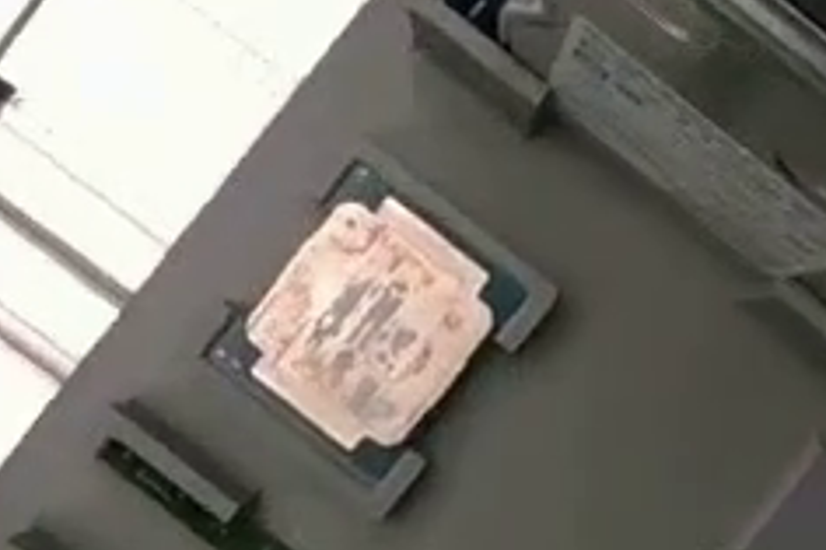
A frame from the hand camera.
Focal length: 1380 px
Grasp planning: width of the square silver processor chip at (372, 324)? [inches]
1.7

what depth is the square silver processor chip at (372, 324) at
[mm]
297

